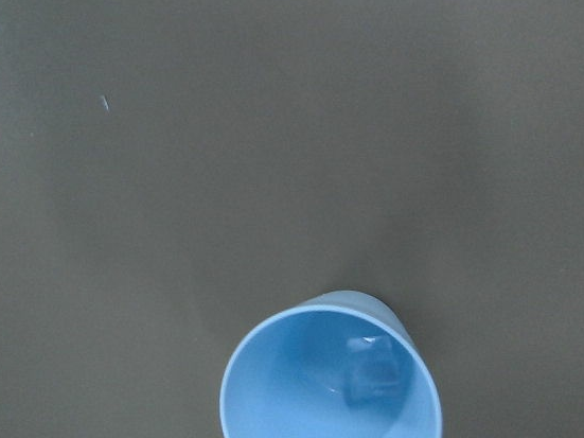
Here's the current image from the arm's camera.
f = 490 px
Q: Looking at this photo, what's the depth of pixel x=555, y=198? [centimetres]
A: 22.6 cm.
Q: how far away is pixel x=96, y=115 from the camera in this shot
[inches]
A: It's 10.9 in away.
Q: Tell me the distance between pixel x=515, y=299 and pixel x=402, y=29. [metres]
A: I get 0.139 m.
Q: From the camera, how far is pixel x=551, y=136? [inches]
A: 8.9 in, roughly.
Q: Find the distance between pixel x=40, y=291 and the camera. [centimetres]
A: I'd say 29.0 cm.
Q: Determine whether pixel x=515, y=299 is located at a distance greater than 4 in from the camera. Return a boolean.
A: True
